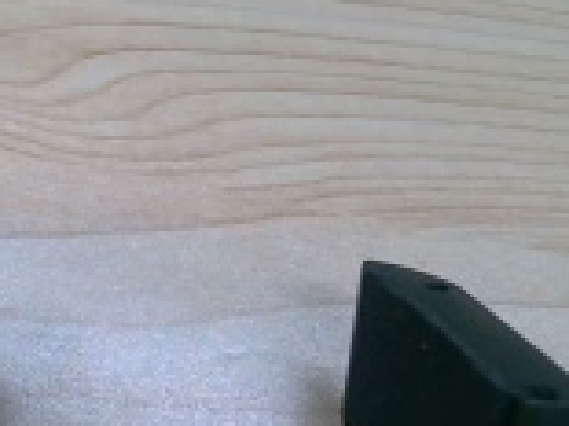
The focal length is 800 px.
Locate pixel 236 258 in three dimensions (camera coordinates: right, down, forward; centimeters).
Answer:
(-0.8, 0.7, 12.3)

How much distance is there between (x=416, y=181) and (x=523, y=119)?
2.5 cm

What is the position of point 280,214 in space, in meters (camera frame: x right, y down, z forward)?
(-0.001, 0.000, 0.130)

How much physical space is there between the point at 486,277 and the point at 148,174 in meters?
0.05

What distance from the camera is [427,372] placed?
82 mm

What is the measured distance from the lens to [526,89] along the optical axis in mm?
156

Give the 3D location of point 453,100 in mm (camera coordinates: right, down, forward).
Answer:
(28, -19, 151)

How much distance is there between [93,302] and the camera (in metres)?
0.11

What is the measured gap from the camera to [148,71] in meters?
0.14

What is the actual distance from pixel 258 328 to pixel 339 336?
1.2 cm

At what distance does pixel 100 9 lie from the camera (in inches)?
5.87

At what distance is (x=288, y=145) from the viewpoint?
0.454 feet

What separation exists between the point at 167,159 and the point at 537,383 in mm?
75

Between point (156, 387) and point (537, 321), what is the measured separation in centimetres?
5.8

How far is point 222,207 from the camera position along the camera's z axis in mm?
128

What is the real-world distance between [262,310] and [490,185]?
0.150 ft

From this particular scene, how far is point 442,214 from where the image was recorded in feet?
0.45

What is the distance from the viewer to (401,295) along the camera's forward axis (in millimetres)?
89
